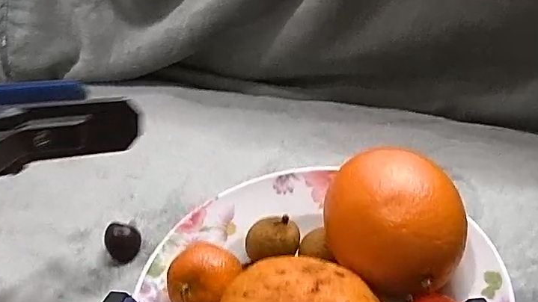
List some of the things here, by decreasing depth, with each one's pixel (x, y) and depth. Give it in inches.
dark grape: [123, 242]; 10.5 in
large orange mandarin: [393, 217]; 7.2 in

